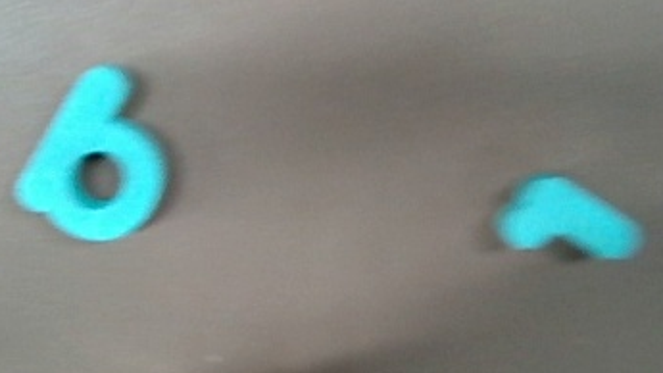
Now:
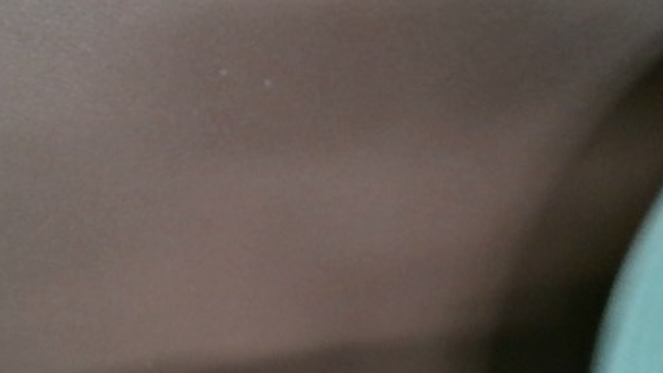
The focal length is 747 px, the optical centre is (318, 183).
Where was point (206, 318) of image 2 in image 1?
[512, 41]
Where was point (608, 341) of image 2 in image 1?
out of view
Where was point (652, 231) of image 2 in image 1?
out of view
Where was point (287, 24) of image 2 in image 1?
out of view
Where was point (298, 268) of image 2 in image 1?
out of view
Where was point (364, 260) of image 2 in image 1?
out of view
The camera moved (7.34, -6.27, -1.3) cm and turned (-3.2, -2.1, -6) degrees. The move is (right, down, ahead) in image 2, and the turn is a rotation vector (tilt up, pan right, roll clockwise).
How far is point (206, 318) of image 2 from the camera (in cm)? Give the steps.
In image 1: (512, 41)
Lens distortion: small
Without the rotation = (512, 41) rotated by (3.2, 2.1, 6) degrees = (560, 19)
Parallax in x = 560 - 206 = 354 px
Pixels from centre = 560 - 318 = 242 px
Depth = (focal length * move right - pixels from centre * move ahead) / parallax = (747 * 7.34 - 242 * (-1.3)) / 354 = (5482.98 - (-314.6)) / 354 = 5797.58 / 354 = 16.4 cm
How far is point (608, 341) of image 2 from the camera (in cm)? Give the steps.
In image 1: out of view, so can't triangulate
Estimated depth ~ 13.5 cm
